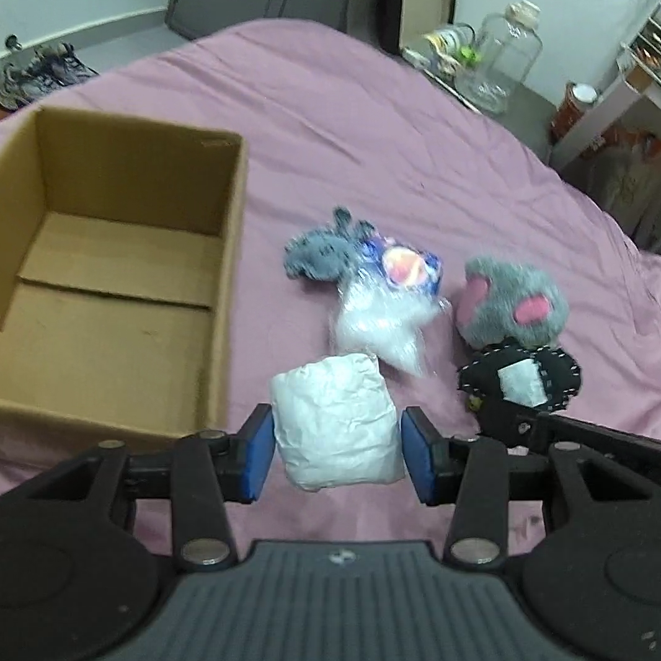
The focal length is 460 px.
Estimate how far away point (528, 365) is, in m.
0.201
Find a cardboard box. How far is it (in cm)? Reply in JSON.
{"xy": [67, 322], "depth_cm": 25.8}
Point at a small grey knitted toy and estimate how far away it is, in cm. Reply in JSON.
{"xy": [322, 255], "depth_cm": 33.4}
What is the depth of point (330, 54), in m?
0.591
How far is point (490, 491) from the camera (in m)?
0.077
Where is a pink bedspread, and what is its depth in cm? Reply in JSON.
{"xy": [340, 123], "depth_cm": 48.7}
